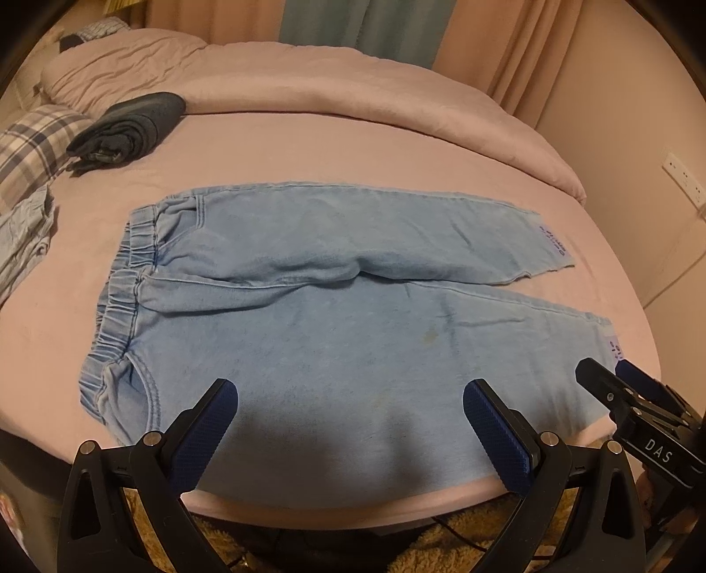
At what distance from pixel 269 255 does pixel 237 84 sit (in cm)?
48.8

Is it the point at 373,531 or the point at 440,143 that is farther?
the point at 440,143

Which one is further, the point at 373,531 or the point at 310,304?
the point at 310,304

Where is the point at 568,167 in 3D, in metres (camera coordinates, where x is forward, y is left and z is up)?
(0.574, -0.677, 0.415)

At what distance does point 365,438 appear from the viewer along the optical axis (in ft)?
0.54

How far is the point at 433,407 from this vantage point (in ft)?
0.60

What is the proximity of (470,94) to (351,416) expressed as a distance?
114.6 cm

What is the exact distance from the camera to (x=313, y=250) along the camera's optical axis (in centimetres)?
23.3

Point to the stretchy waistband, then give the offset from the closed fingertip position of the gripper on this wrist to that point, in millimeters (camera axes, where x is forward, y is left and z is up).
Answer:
[128, 282], offset (31, 174, 49)

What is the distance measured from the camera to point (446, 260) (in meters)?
0.26

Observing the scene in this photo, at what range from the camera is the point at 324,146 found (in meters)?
0.39

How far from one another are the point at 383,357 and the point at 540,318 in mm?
203

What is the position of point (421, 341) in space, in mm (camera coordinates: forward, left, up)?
(215, -57, -33)

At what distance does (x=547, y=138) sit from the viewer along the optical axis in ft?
3.01

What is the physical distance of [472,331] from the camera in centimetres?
23.0

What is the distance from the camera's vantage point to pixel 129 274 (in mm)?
164

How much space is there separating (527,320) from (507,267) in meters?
0.07

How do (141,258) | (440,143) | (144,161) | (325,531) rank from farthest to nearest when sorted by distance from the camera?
(440,143) → (144,161) → (141,258) → (325,531)
